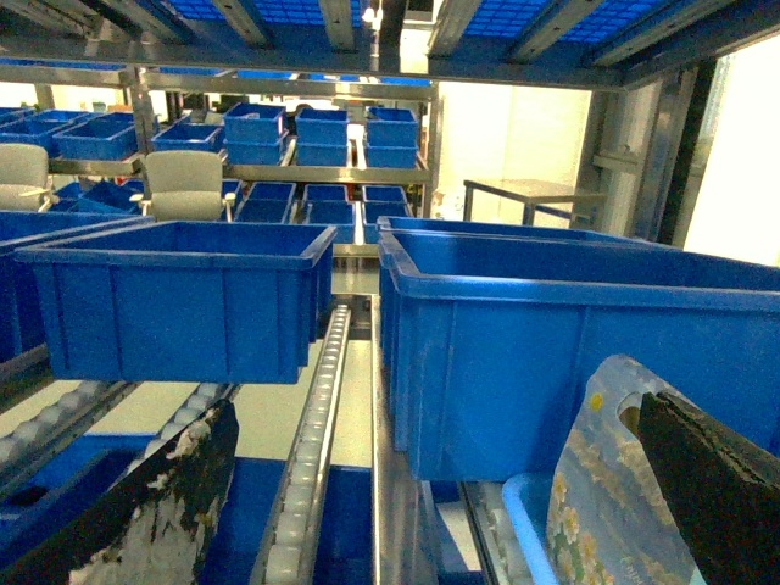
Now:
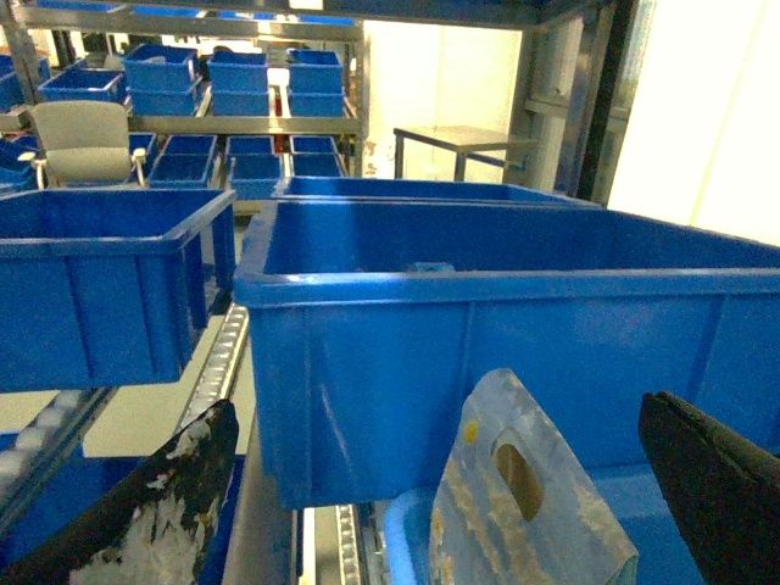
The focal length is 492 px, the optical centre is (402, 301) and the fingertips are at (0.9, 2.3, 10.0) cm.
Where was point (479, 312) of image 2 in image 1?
[593, 316]
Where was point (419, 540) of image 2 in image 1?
[534, 510]
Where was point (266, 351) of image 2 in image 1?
[418, 336]
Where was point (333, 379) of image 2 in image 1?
[470, 364]
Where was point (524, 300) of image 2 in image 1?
[632, 308]
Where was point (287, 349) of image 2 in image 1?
[435, 335]
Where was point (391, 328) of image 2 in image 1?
[521, 324]
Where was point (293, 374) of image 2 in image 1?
[437, 357]
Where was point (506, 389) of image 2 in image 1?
[627, 367]
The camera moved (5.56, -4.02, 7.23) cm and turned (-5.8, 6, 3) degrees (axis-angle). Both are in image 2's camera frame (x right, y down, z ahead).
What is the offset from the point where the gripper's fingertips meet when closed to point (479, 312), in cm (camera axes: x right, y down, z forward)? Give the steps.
In image 1: (593, 316)
Lens distortion: small
Without the rotation = (593, 316) rotated by (5.8, -6, -3) degrees = (536, 258)
Shift in x = 536 - 479 = 57 px
Pixels from centre = 536 - 402 = 134 px
Depth = (focal length * move right - pixels from centre * move ahead) / shift = (492 * 5.56 - 134 * 7.23) / 57 = (2735.52 - 968.82) / 57 = 1766.7 / 57 = 31.0 cm
Right of the camera = (x - centre x) * depth / focal length = (479 - 402) * 31.0 / 492 = 4.9 cm
Down from the camera = (y - centre y) * depth / focal length = (312 - 301) * 31.0 / 492 = 0.7 cm
Offset = (right, down, depth) - fingertips = (4.9, 0.7, 31.0) - (0.9, 2.3, 10.0) = (4.0, -1.6, 21.0) cm
Between the fingers? no
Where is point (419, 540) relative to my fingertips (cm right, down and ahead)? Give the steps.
In image 1: (534, 510)
Lens distortion: small
Without the rotation = (534, 510) rotated by (5.8, -6, -3) degrees = (485, 444)
Shift in y = 444 - 540 = -96 px
Pixels from centre = 444 - 301 = 143 px
Depth = (focal length * move down - pixels from centre * move ahead) / shift = (492 * (-4.02) - 143 * 7.23) / (-96) = (-1977.84 - 1033.89) / (-96) = -3011.73 / (-96) = 31.4 cm
Right of the camera = (x - centre x) * depth / focal length = (419 - 402) * 31.4 / 492 = 1.1 cm
Down from the camera = (y - centre y) * depth / focal length = (540 - 301) * 31.4 / 492 = 15.3 cm
Offset = (right, down, depth) - fingertips = (1.1, 15.3, 31.4) - (0.9, 2.3, 10.0) = (0.2, 13.0, 21.4) cm
Between the fingers? no
